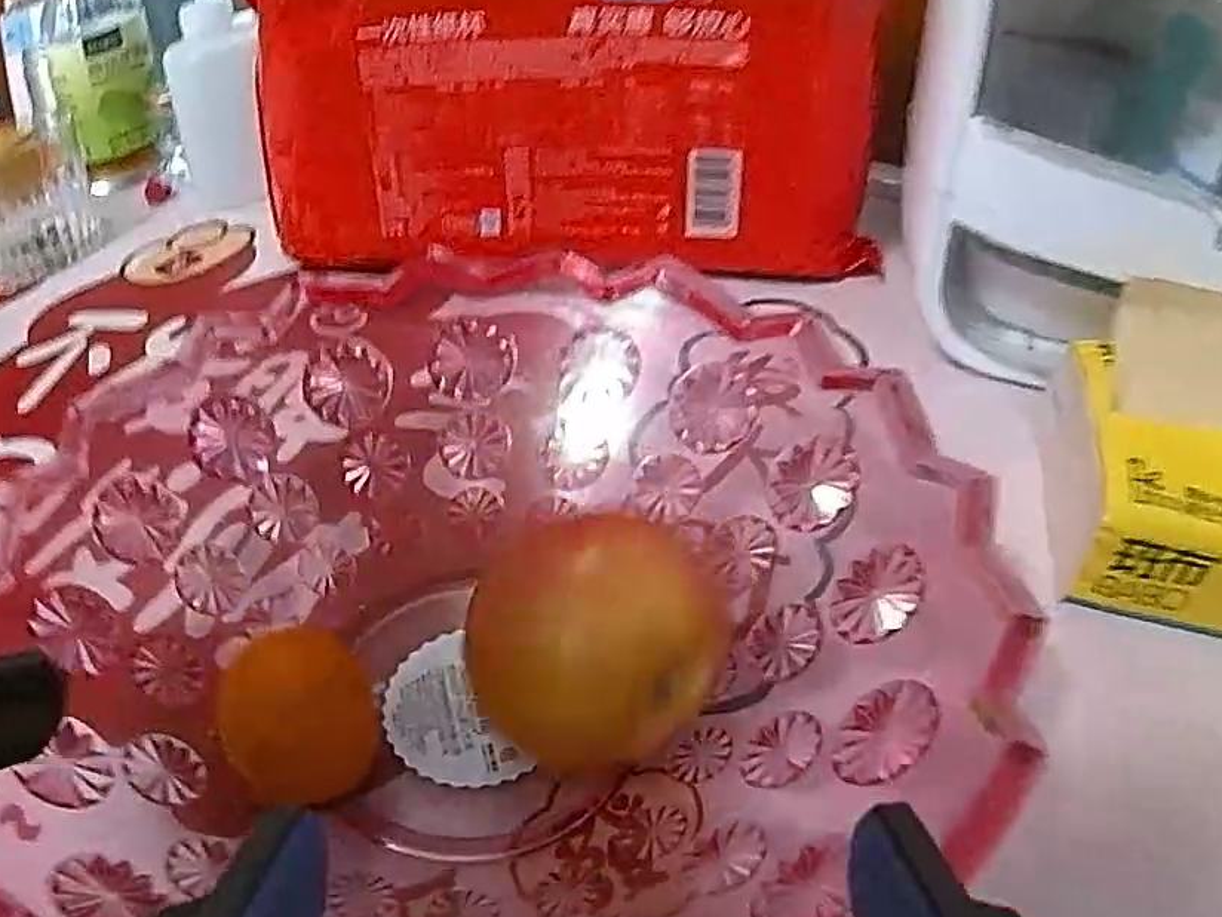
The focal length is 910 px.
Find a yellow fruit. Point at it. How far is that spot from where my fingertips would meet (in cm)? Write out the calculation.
Where the fingertips would meet: pixel (594, 825), depth ≈ 12.9 cm
Yellow fruit: pixel (596, 628), depth ≈ 19.6 cm
Forward = object depth - fingertip depth = 19.6 - 12.9 = 6.7 cm
Right of the fingertips ≈ 0.1 cm
Down from the fingertips ≈ -2.5 cm
Distance = √(forward² + right² + down²) = √(6.7² + 0.1² + (-2.5)²) = 7.2 cm
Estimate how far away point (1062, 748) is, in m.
0.238
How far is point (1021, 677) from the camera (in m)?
0.178
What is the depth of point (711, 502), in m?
0.272
